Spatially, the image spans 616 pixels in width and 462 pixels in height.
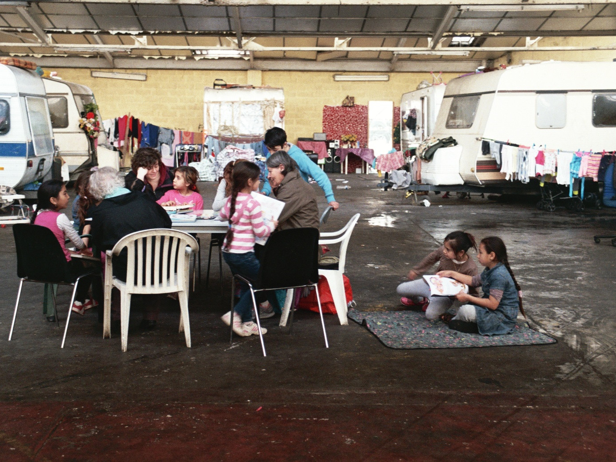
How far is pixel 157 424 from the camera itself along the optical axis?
10.2ft

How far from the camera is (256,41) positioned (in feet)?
68.9

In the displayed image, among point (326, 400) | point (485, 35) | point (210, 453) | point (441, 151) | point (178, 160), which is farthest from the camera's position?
point (178, 160)

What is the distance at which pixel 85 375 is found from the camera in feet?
12.3

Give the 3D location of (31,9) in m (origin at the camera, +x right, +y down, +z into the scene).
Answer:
(-6.67, -5.35, 15.82)

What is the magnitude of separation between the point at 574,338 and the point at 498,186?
828cm

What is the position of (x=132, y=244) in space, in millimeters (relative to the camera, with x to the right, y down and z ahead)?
(-1075, 82, 4030)

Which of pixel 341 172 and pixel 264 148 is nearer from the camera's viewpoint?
pixel 264 148

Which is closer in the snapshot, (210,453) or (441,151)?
(210,453)

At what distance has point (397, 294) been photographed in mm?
5701

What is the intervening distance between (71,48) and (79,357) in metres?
16.6

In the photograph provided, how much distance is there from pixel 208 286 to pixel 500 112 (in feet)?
25.3

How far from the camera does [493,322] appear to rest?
14.8 ft

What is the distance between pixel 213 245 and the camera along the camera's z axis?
6720 mm

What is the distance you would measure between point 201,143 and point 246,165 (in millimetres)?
17505

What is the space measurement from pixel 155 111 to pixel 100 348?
63.3 ft

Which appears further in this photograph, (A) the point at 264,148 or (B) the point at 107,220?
(A) the point at 264,148

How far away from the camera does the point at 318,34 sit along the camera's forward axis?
668 inches

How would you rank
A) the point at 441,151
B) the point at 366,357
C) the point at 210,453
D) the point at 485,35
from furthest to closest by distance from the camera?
1. the point at 485,35
2. the point at 441,151
3. the point at 366,357
4. the point at 210,453

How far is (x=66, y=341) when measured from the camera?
4381 mm

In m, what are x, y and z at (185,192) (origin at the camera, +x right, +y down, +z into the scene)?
(-1.14, -0.36, 6.17)

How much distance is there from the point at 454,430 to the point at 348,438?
51cm

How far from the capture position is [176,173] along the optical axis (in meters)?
6.08
